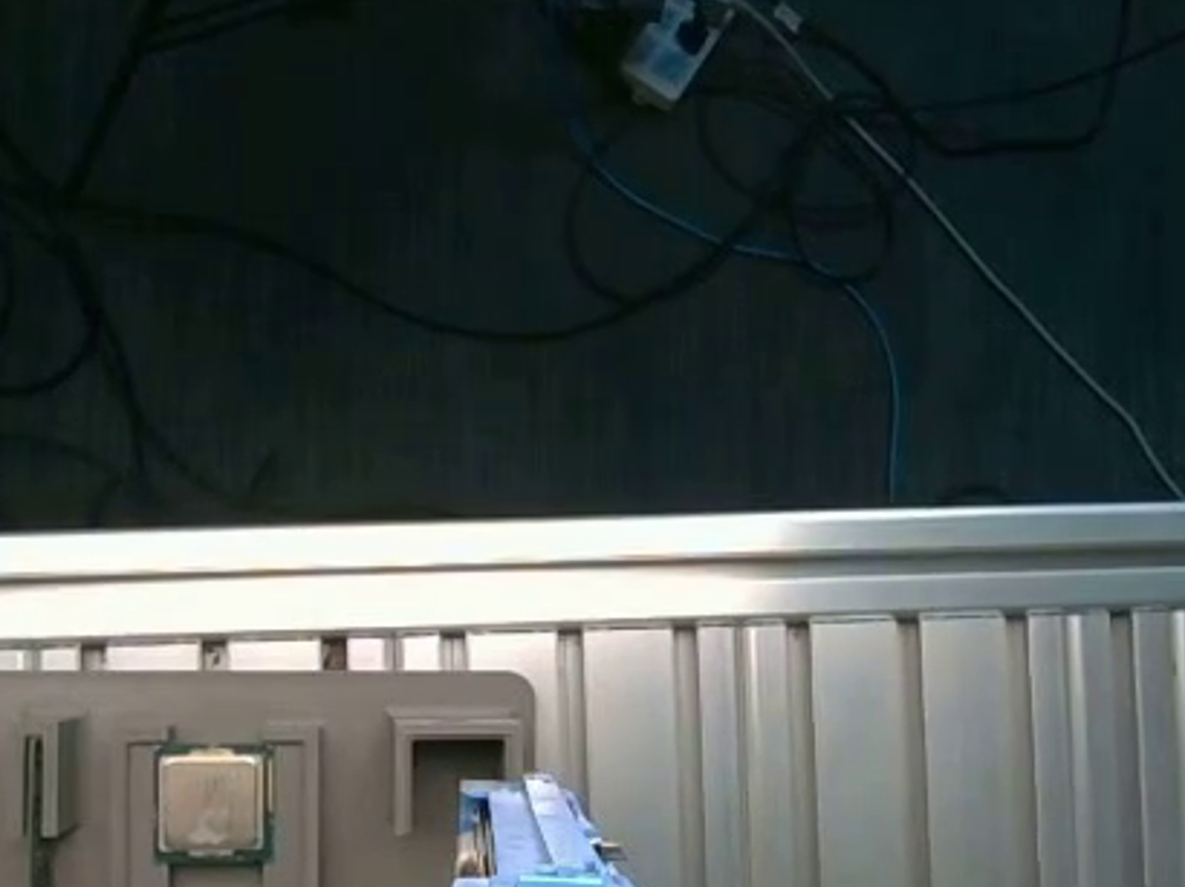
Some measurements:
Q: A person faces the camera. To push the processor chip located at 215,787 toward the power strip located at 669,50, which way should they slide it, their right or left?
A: Left
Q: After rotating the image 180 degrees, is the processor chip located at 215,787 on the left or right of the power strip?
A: Right
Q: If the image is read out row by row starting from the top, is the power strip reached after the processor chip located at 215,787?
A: No
